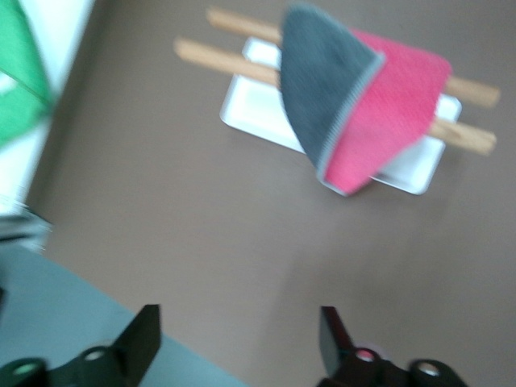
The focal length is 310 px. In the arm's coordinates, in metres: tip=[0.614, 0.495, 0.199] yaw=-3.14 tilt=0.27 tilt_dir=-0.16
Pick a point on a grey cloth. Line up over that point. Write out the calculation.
Grey cloth: at (328, 68)
Spot straight below the gripper: (298, 243)
Offset right in the picture ≈ 0.042 m
Offset up in the picture ≈ 0.145 m
Picture right, in the arm's axes = (cos(yaw), sin(yaw)) = (cos(-3.14), sin(-3.14)) = (-1.000, -0.002)
Picture up, in the arm's axes = (-sin(yaw), cos(yaw)) = (0.002, -1.000)
Move = offset right × picture right + offset up × picture up = 0.042 × (-1.000, -0.002) + 0.145 × (0.002, -1.000) = (-0.042, -0.145) m
New position = tip + move = (0.614, 0.495) + (-0.042, -0.145) = (0.572, 0.350) m
Distance to move = √((-0.042)² + (-0.145)²) = 0.151 m
Lined up before moving (within 0.02 m)? 0.151 ≥ 0.02, so no
